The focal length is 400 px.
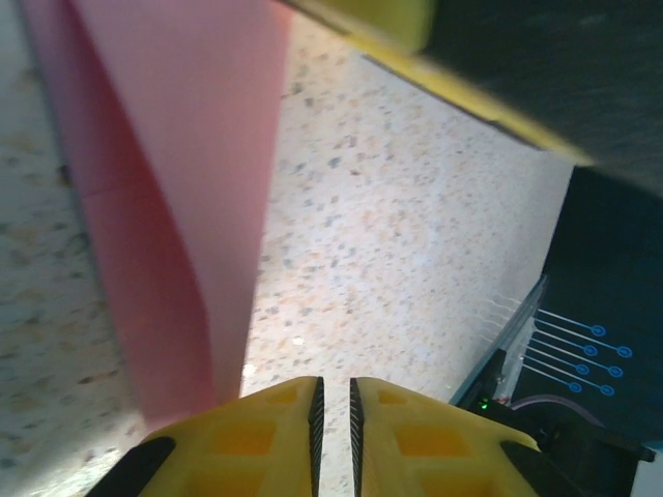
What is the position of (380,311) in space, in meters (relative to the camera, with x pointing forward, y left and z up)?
(0.178, -0.022, -0.028)

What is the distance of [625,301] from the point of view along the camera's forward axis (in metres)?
0.56

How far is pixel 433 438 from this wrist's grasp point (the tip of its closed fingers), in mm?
28

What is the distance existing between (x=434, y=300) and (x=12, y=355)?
201 mm

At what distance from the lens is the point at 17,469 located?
7.4 cm

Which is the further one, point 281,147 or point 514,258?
point 514,258

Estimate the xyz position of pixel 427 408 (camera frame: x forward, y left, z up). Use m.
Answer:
(0.072, -0.017, -0.029)

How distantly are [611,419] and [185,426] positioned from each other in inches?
29.95

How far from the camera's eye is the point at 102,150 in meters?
0.07

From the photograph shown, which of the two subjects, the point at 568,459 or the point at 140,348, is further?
the point at 568,459

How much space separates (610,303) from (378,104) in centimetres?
60.6

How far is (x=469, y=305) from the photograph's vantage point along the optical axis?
11.75 inches

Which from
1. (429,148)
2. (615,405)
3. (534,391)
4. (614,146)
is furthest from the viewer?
(534,391)

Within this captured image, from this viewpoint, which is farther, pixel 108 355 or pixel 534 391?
pixel 534 391

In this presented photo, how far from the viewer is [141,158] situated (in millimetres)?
74

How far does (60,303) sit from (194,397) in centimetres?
4.5

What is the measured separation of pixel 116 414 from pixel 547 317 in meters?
0.68

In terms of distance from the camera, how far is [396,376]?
0.22 metres

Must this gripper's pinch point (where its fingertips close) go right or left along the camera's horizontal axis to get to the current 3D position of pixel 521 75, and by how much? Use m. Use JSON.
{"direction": "right", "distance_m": 0.018}

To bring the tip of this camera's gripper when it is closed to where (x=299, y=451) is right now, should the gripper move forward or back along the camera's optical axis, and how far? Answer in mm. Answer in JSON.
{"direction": "back", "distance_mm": 33}

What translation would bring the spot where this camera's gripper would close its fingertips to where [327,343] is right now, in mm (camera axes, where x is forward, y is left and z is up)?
(57, 3, -1)

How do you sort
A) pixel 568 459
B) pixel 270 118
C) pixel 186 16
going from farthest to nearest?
pixel 568 459 > pixel 270 118 > pixel 186 16

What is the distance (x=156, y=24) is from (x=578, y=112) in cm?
6.7

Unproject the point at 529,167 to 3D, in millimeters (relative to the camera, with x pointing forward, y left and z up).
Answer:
(315, -156, 64)

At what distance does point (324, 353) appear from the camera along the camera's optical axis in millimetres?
150

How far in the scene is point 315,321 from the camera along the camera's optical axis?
13.8 cm

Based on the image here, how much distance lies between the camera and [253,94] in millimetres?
89
